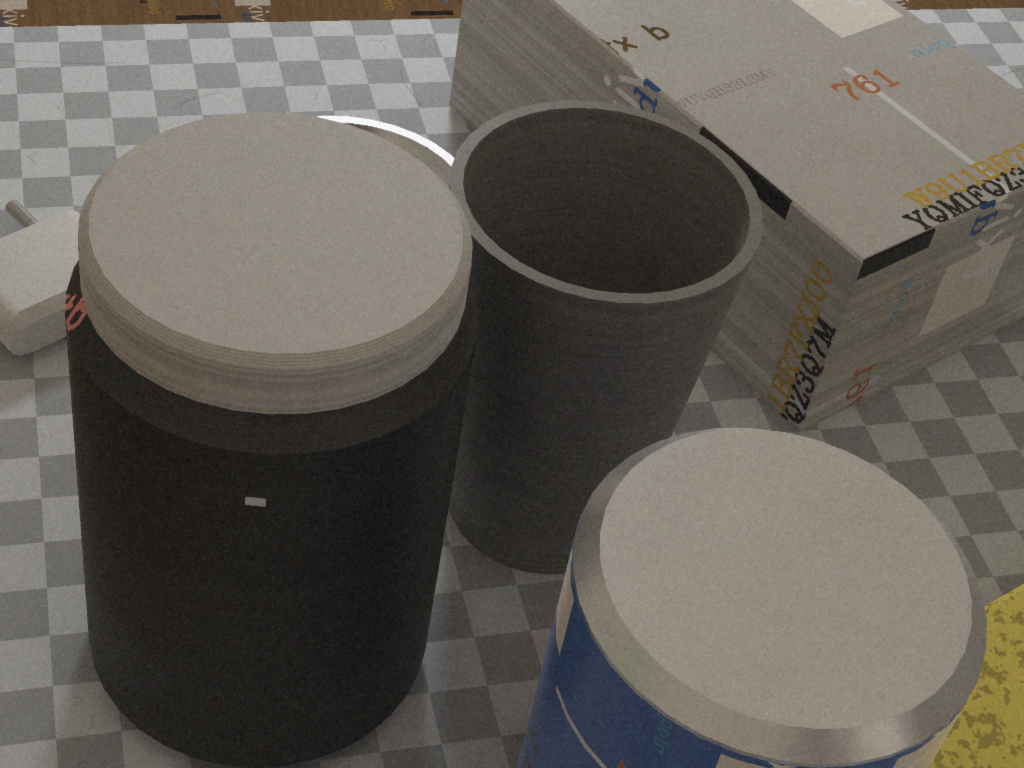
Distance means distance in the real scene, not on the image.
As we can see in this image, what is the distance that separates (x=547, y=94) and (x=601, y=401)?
16.9 centimetres

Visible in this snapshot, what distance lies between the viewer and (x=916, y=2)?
2.207m

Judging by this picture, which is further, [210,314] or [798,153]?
[798,153]

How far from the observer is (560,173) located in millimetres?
403

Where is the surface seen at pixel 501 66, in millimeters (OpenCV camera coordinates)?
(-3, -100, 527)

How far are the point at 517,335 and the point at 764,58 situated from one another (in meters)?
0.168

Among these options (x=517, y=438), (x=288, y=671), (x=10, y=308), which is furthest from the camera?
(x=10, y=308)

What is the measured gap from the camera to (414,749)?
1.263 ft

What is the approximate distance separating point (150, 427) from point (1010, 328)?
1.019 feet

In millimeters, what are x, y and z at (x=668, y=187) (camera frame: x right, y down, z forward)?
(37, -47, 400)

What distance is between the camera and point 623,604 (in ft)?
0.926

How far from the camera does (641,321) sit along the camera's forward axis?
35.1 centimetres

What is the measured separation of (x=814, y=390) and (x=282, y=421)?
0.674ft

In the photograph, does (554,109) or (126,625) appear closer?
(126,625)

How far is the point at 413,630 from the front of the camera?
36.8 centimetres

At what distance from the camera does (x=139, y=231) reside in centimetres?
30.4

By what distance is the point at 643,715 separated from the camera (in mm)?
277
